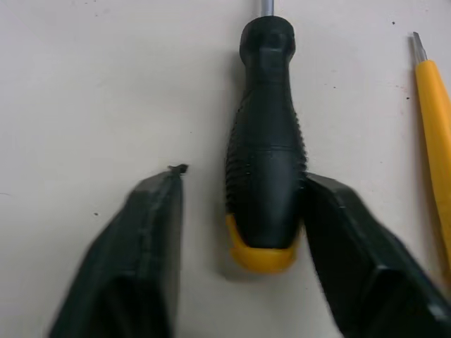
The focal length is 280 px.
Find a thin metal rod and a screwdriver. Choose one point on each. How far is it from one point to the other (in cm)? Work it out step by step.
Thin metal rod: pixel (420, 53), depth ≈ 12.1 cm
Screwdriver: pixel (266, 161), depth ≈ 8.6 cm
Offset across the image ≈ 8.9 cm
Depth offset = 12.1 − 8.6 = 3.5 cm
Straight-line distance = √(offset across the image² + depth offset²) = √(8.9² + 3.5²) = 9.6 cm
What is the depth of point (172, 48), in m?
0.118
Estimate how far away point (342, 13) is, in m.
0.125
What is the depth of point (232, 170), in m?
0.094
